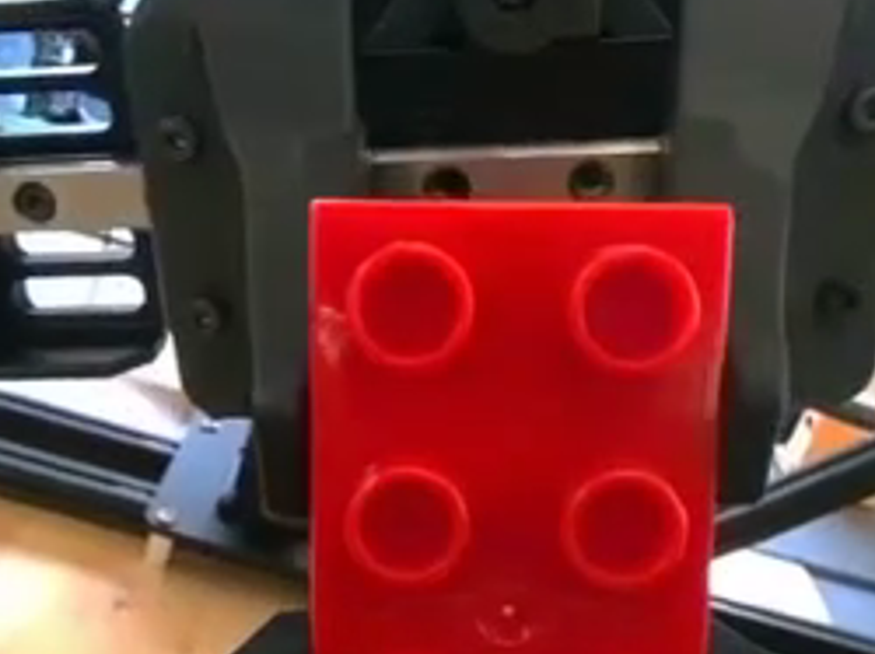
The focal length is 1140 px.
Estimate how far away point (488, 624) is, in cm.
9.0
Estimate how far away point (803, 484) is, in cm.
54.7
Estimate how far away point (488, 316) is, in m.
0.087
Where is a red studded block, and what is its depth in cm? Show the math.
Location: (519, 320)
Edges: (312, 582), (704, 586)
Size in the image = sqrt((704 - 312)^2 + (586 - 582)^2) = 392 px
Actual size ≈ 3.1 cm
Depth = focal length * actual size / size in the image = 1140 * 3.1 / 392 = 9.0 cm
